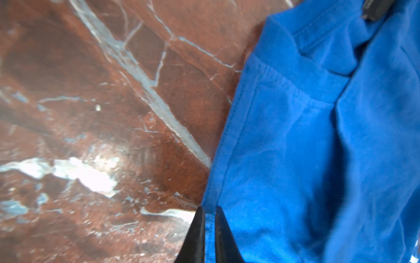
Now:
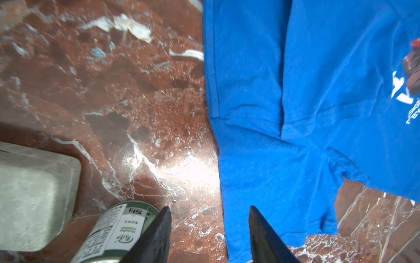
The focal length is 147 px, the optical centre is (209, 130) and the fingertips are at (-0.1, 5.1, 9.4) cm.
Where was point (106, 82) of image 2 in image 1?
[20, 246]
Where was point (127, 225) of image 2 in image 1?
out of view
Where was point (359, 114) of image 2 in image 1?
out of view
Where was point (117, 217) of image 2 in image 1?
out of view
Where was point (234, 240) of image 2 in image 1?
out of view
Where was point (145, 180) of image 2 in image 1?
out of view
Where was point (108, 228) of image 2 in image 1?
out of view
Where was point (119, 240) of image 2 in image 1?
out of view
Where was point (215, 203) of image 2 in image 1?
out of view
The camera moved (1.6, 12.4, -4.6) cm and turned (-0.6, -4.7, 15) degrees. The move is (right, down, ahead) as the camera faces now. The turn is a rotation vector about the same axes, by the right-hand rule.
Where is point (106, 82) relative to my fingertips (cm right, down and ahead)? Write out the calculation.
In image 1: (20, 246)
Lens distortion: small
Without the rotation = (20, 246) rotated by (0.6, 4.7, -15) degrees = (82, 273)
Disparity in y = 273 - 82 = 191 px
Pixels from centre = 273 - 130 = 143 px
Depth = (focal length × move down - pixels from centre × move ahead) / disparity = (147 × 12.4 - 143 × (-4.6)) / 191 = (1822.8 - (-657.8)) / 191 = 2480.6 / 191 = 13.0 cm
Right of the camera ≈ -9.1 cm
Down from the camera ≈ -4.0 cm
From the fingertips = (right, down, depth) - fingertips = (-9.1, -4.0, 13.0) - (-0.1, 5.1, 9.4) = (-9.0, -9.1, 3.6) cm
Between the fingers? no
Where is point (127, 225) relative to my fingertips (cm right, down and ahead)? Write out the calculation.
In image 1: out of view, so can't triangulate
Estimated depth ≈ 12.9 cm
Right of the camera ≈ -7.2 cm
Down from the camera ≈ 7.7 cm
From the fingertips = (right, down, depth) - fingertips = (-7.2, 7.7, 12.9) - (-0.1, 5.1, 9.4) = (-7.1, 2.6, 3.5) cm
Between the fingers? no
